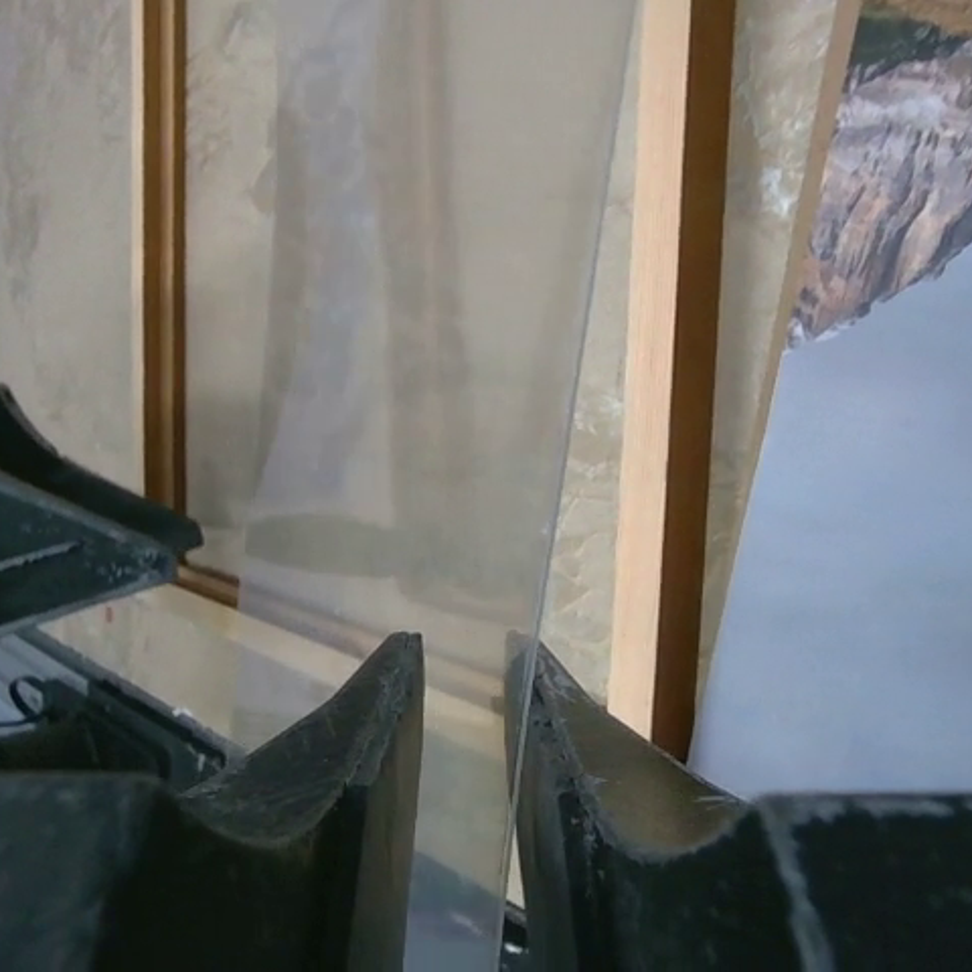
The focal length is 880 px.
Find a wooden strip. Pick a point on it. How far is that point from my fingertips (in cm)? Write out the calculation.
Where the fingertips would meet: at (460, 654), depth ≈ 14.8 cm
Wooden strip: at (679, 136), depth ≈ 22.1 cm
Forward = object depth − fingertip depth = 22.1 − 14.8 = 7.3 cm
Right of the fingertips ≈ 5.4 cm
Down from the fingertips ≈ -11.7 cm
Distance = √(forward² + right² + down²) = √(7.3² + 5.4² + (-11.7)²) = 14.8 cm
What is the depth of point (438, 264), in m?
0.31
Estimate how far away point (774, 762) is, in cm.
22.6
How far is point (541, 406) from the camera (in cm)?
28.0
